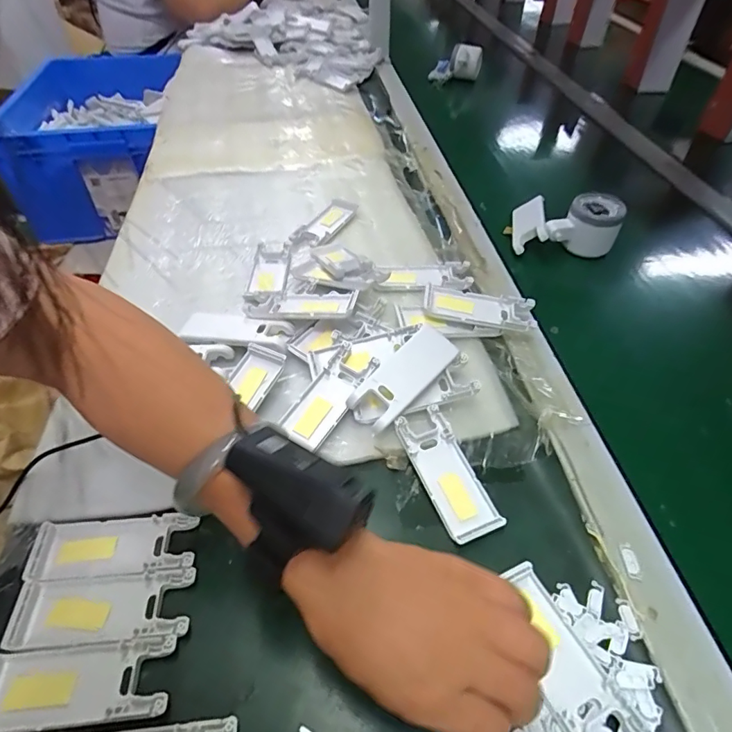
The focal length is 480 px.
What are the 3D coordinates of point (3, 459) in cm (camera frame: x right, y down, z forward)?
(-75.9, 19.5, 100.8)

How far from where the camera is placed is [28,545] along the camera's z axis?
32.6 cm

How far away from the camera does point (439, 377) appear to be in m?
0.41

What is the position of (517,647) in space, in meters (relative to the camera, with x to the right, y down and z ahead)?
(0.074, 0.137, 0.234)

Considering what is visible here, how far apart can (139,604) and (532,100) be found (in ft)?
3.74

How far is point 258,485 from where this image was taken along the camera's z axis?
226 millimetres

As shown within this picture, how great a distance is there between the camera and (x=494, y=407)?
1.321ft

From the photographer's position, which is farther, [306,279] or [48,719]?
[306,279]

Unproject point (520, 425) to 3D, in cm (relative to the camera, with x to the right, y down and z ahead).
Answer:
(12.7, 4.9, 39.4)

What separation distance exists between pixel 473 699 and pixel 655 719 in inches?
4.84

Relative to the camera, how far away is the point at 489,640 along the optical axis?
234 mm

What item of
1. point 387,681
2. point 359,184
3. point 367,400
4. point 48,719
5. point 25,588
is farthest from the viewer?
point 359,184

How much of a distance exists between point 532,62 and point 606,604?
1.14 m

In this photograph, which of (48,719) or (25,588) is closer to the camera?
(48,719)

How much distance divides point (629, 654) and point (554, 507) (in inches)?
3.81

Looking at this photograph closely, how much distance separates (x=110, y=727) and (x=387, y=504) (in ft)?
0.67

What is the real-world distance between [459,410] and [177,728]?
281mm

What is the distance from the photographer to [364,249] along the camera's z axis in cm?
54.2

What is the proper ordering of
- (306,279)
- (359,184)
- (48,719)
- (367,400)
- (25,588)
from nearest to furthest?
(48,719) → (25,588) → (367,400) → (306,279) → (359,184)

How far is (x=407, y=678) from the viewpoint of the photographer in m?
0.22

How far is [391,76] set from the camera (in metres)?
0.99

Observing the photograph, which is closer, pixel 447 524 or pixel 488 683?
pixel 488 683

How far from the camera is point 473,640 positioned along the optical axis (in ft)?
0.76
